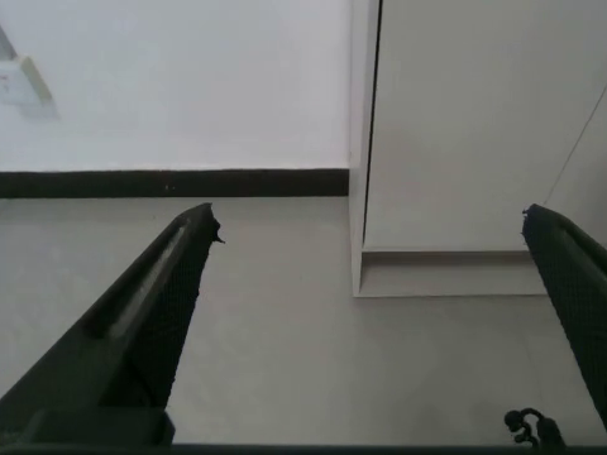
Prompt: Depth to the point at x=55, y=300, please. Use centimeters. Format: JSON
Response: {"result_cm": 70.2}

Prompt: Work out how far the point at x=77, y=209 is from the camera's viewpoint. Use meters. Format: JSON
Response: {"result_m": 0.832}

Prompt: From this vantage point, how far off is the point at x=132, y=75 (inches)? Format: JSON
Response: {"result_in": 26.4}

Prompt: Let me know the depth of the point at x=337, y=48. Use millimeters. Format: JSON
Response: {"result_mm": 626}

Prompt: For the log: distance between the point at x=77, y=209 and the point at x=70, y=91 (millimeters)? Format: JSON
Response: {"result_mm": 236}

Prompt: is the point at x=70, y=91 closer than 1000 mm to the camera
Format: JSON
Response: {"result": true}

